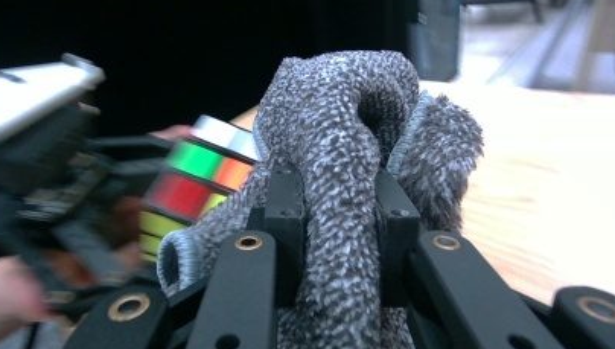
1. How far from the camera would you say point (294, 148) is? Roughly is fine.
around 9cm
2. Give an estimate of the distance between point (294, 148) and point (545, 166). Roughly is fine.
around 35cm
3. Estimate how far from the lens point (545, 166) is. Roughly is fine.
around 34cm
4. Please report the distance between the lens and point (388, 235). Roughly is fine.
around 7cm
5. What's the z-distance of point (151, 160) from the camera? Roughly is fine.
around 19cm
